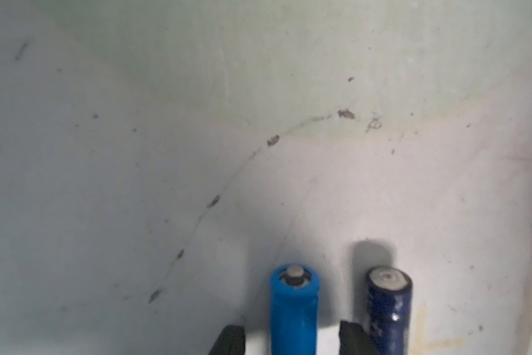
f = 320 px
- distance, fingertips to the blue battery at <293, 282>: 1.7 cm.
